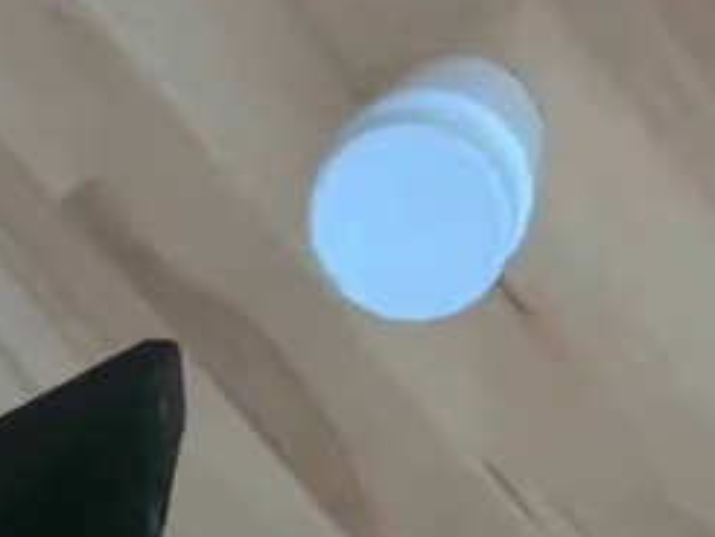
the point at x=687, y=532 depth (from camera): 0.253m
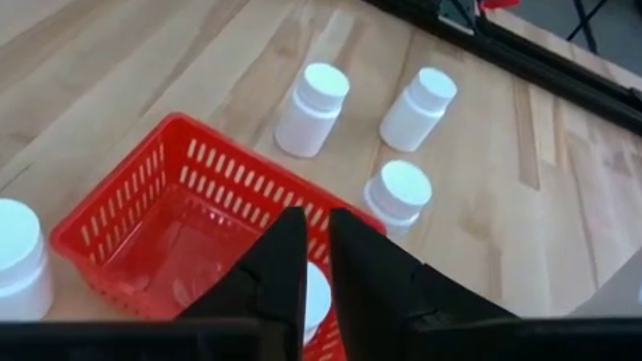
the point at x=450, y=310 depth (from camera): 0.063m
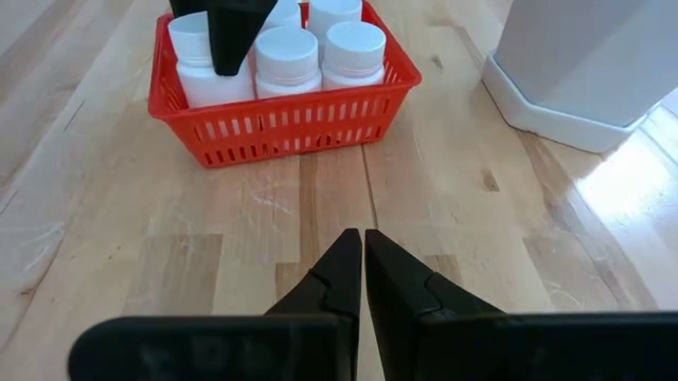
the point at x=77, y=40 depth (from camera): 0.317m
